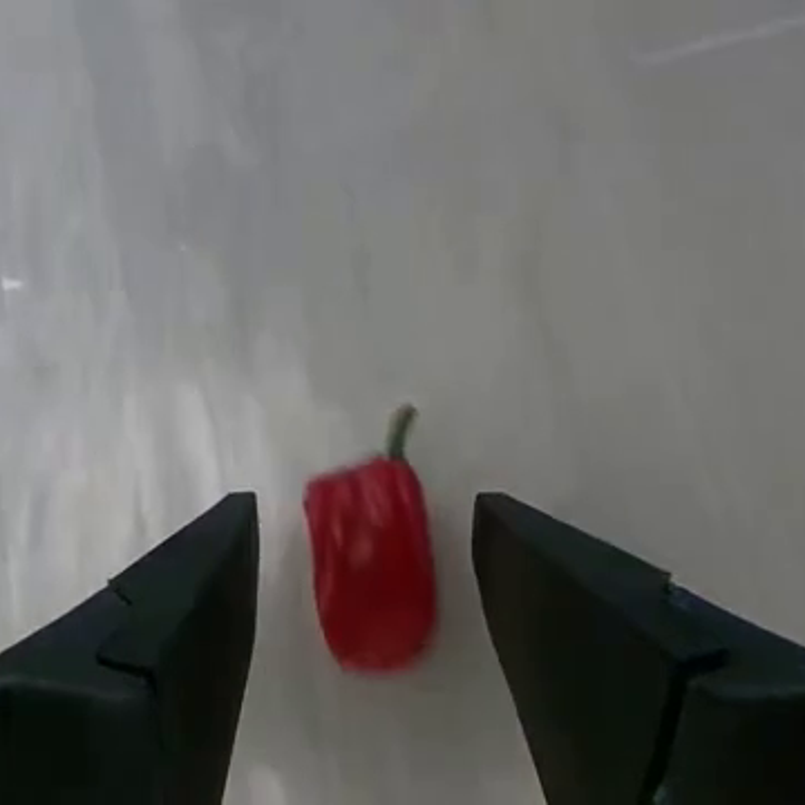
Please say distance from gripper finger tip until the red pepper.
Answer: 10mm.
